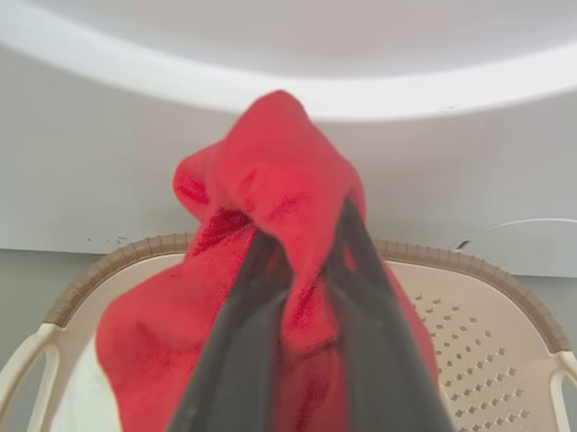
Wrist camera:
The estimated depth of the spot at x=24, y=349 from the camera is 0.26m.
In this image, the depth of the spot at x=553, y=147 is roughly 0.26m.
By my estimate, the spot at x=393, y=134 is 0.26m from the camera.
